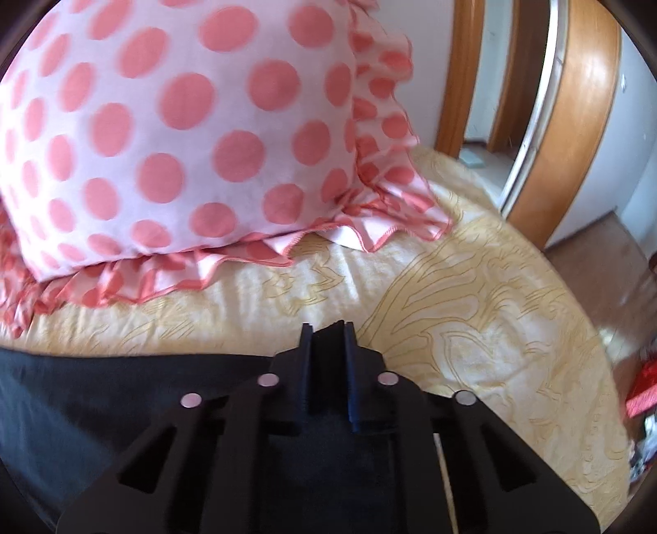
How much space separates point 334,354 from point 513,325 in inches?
4.49

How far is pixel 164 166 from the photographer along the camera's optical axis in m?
0.098

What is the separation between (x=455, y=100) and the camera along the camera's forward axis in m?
0.294

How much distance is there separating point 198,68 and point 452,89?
367 millimetres

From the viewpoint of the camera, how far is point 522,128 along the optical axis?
1.702m

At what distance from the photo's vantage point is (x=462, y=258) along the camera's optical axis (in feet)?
0.517

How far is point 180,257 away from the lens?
151mm

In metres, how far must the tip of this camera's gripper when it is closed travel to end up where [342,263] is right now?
0.048

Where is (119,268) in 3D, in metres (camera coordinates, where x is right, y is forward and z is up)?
(-0.155, 0.142, -0.001)

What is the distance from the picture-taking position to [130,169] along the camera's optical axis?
0.091m

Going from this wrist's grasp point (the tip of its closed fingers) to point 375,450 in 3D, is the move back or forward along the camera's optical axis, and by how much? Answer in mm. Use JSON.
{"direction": "back", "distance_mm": 40}

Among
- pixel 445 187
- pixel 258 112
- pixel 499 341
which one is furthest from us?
pixel 445 187

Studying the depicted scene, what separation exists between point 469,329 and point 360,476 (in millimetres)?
98

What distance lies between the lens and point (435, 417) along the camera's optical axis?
0.064 m

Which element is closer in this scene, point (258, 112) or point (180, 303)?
point (258, 112)

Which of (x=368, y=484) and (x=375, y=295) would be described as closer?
(x=368, y=484)

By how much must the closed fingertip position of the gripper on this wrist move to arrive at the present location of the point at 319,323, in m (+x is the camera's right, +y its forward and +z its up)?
(-0.006, 0.005, 0.007)

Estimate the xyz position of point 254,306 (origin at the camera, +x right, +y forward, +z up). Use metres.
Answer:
(-0.042, 0.141, -0.022)

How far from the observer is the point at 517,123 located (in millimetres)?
1664

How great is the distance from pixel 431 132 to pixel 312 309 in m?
0.356

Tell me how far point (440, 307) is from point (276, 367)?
10.0 centimetres

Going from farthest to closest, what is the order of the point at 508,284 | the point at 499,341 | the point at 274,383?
1. the point at 508,284
2. the point at 499,341
3. the point at 274,383

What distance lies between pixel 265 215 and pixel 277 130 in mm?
50

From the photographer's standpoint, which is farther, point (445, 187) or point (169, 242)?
point (445, 187)

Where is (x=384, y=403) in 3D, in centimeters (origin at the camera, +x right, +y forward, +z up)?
(1.7, 6.9, -4.2)

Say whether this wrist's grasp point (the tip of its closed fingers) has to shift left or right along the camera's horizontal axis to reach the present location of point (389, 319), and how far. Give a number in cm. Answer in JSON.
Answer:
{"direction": "right", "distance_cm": 3.2}

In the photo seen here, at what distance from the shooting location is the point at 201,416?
6.0 centimetres
